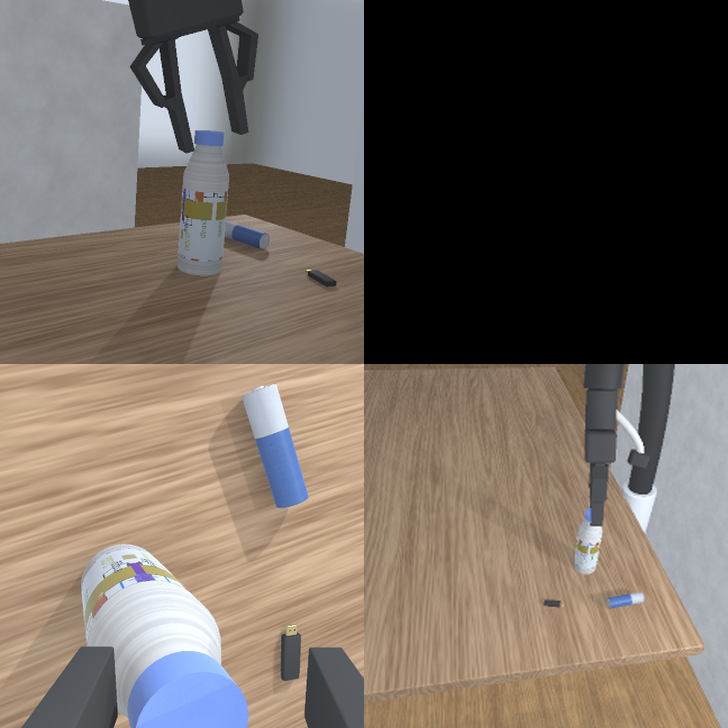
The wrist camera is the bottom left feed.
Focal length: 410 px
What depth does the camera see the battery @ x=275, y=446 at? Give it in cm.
Approx. 23 centimetres
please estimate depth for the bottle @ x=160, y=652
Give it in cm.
Approx. 12 centimetres
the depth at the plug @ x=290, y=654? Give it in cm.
Approx. 27 centimetres
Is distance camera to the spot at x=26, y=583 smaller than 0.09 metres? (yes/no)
No
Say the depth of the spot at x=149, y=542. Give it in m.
Approx. 0.24 metres
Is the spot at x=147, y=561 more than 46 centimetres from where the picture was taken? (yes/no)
No
